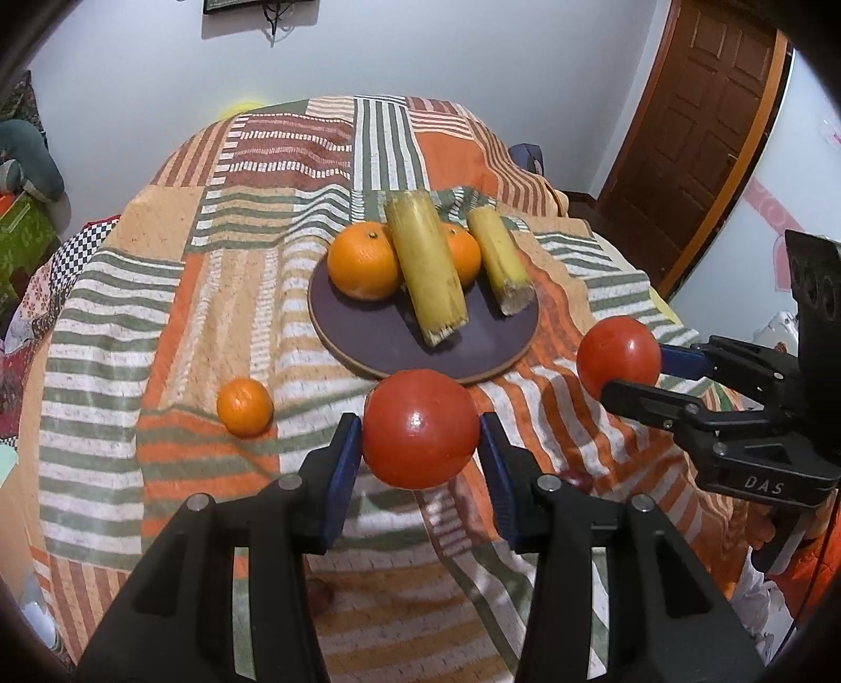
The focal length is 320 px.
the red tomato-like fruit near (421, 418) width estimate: 0.040m
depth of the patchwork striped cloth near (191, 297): 0.242m
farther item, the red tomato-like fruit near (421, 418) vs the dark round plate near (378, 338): the dark round plate
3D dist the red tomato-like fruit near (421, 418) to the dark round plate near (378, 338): 0.142m
